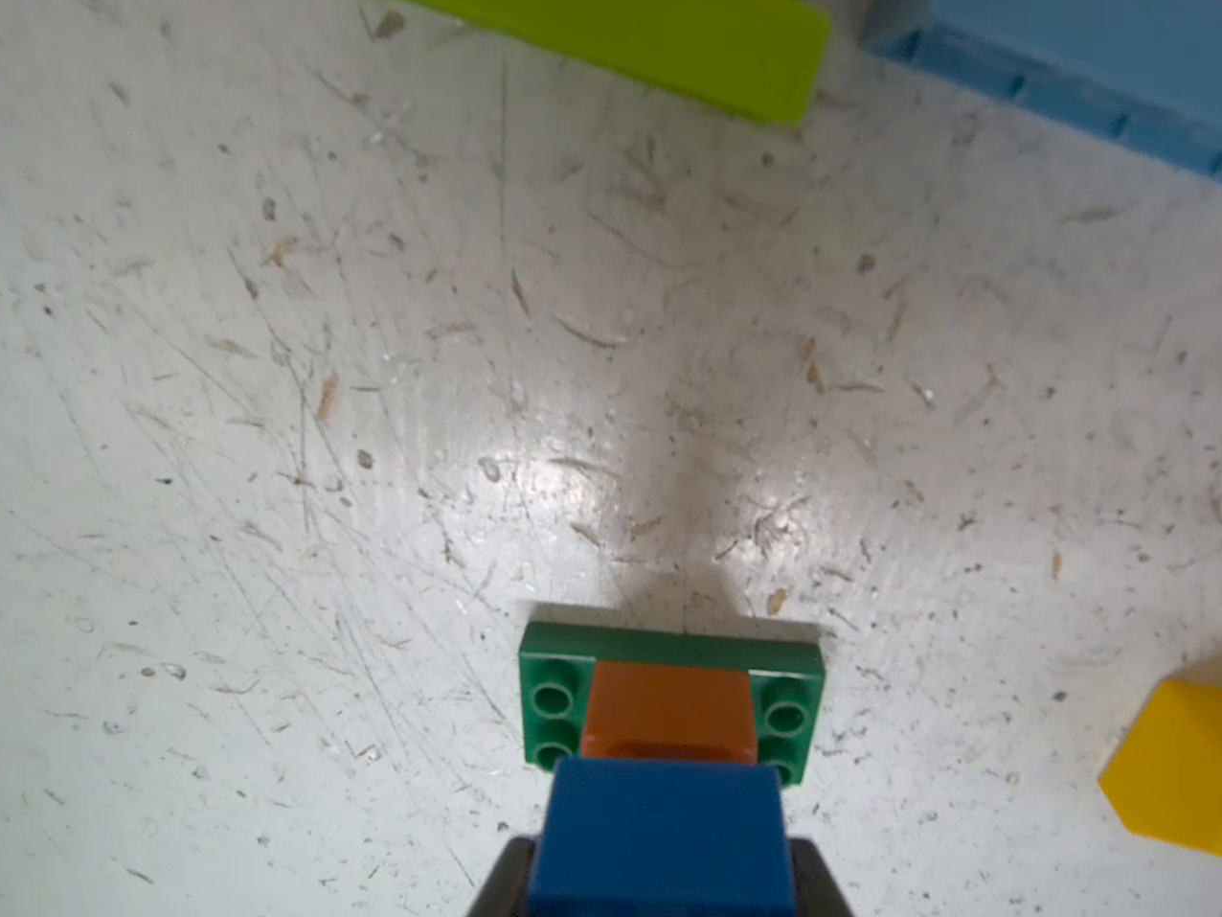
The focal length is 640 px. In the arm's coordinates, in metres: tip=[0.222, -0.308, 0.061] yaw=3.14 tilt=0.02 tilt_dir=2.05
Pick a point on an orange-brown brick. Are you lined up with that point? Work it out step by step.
Orange-brown brick: pixel (670, 723)
Going straight down, the gripper lands at: (660, 872)
Gap right in the picture ~ 0.002 m
Gap up in the picture ~ 0.002 m
Picture right, in the arm's axes = (cos(yaw), sin(yaw)) = (cos(3.14), sin(3.14)) = (-1.000, 0.002)
Picture up, in the arm's axes = (-sin(yaw), cos(yaw)) = (-0.002, -1.000)
Move = gap right * picture right + gap up * picture up = 0.002 * (-1.000, 0.002) + 0.002 * (-0.002, -1.000) = (-0.002, -0.002) m
New position = tip + move = (0.222, -0.308) + (-0.002, -0.002) = (0.220, -0.310) m
Length of the move = sqrt((-0.002)**2 + (-0.002)**2) = 0.003 m
Lined up (within 0.02 m)? 0.003 < 0.02, so yes
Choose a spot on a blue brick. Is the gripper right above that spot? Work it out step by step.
Blue brick: pixel (664, 831)
Going straight down, the gripper lands at: (660, 872)
Gap right in the picture ~ 0.001 m
Gap up in the picture ~ 0.017 m
Picture right, in the arm's axes = (cos(yaw), sin(yaw)) = (cos(3.14), sin(3.14)) = (-1.000, 0.002)
Picture up, in the arm's axes = (-sin(yaw), cos(yaw)) = (-0.002, -1.000)
Move = gap right * picture right + gap up * picture up = 0.001 * (-1.000, 0.002) + 0.017 * (-0.002, -1.000) = (-0.001, -0.017) m
New position = tip + move = (0.222, -0.308) + (-0.001, -0.017) = (0.221, -0.325) m
Length of the move = sqrt((-0.001)**2 + (-0.017)**2) = 0.017 m
Lined up (within 0.02 m)? 0.017 < 0.02, so yes
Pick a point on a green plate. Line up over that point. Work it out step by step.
Green plate: pixel (550, 702)
Going straight down, the gripper lands at: (660, 872)
Gap right in the picture ~ -0.023 m
Gap up in the picture ~ -0.009 m (measured in the arm's xy plane; from this camera angle, the point appears above the landing spot)
Picture right, in the arm's axes = (cos(yaw), sin(yaw)) = (cos(3.14), sin(3.14)) = (-1.000, 0.002)
Picture up, in the arm's axes = (-sin(yaw), cos(yaw)) = (-0.002, -1.000)
Move = gap right * picture right + gap up * picture up = -0.023 * (-1.000, 0.002) + (-0.009) * (-0.002, -1.000) = (0.023, 0.009) m
New position = tip + move = (0.222, -0.308) + (0.023, 0.009) = (0.245, -0.299) m
Length of the move = sqrt(0.023**2 + 0.009**2) = 0.025 m
Lined up to begin with (within 0.02 m)? 0.025 >= 0.02, so no
